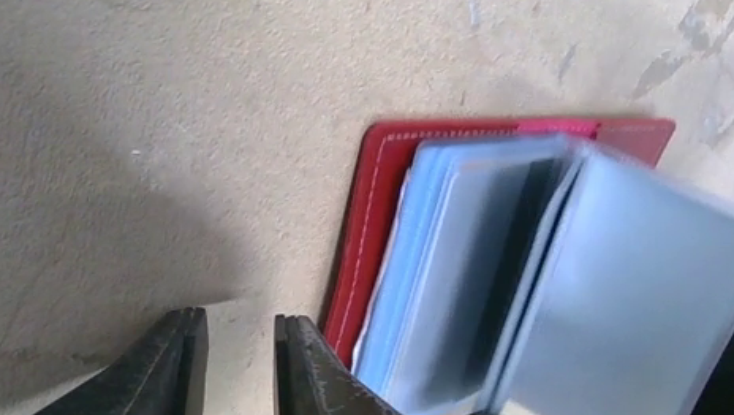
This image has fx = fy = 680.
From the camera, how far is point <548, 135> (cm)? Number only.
21

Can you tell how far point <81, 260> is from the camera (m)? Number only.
0.12

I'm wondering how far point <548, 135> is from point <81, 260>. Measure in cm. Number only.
15

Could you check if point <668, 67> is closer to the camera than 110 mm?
No

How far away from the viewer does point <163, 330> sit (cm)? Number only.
12

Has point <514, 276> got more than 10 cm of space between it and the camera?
Yes

